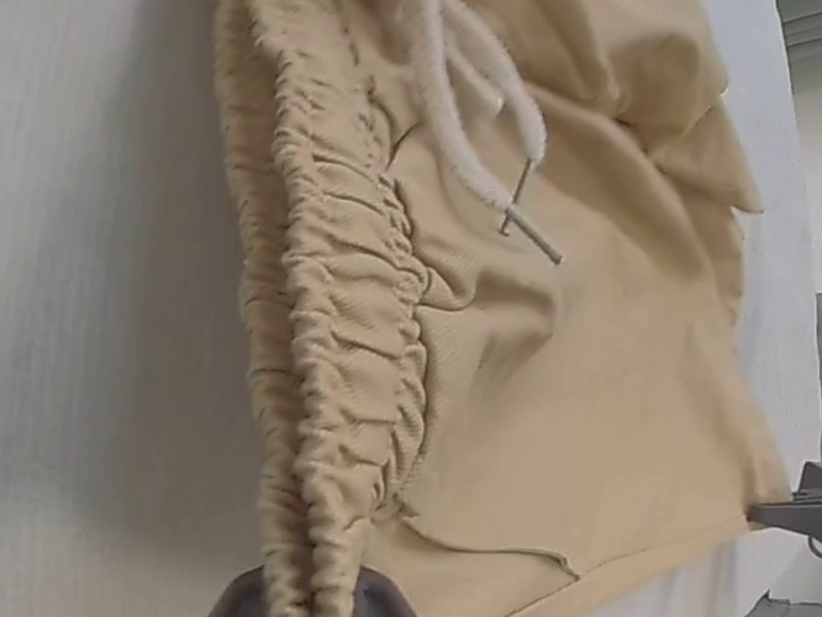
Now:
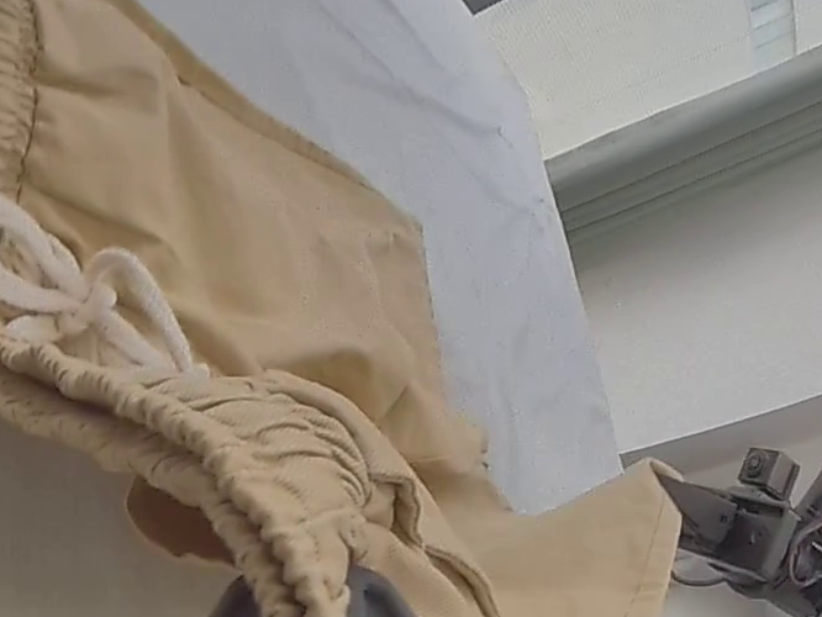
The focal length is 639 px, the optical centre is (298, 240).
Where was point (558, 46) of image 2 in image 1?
out of view
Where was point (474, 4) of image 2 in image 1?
out of view
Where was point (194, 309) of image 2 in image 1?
out of view
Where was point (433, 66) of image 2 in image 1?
out of view
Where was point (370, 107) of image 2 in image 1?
out of view
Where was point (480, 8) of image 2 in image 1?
out of view
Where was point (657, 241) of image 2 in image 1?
out of view
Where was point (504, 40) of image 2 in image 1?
out of view
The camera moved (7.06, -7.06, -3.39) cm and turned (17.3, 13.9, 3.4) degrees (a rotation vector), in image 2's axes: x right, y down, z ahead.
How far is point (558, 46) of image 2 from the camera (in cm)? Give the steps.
Match in image 1: out of view, so can't triangulate
Depth ~ 159.9 cm
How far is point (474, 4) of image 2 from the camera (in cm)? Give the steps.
Match in image 1: out of view, so can't triangulate
Depth ~ 147.5 cm
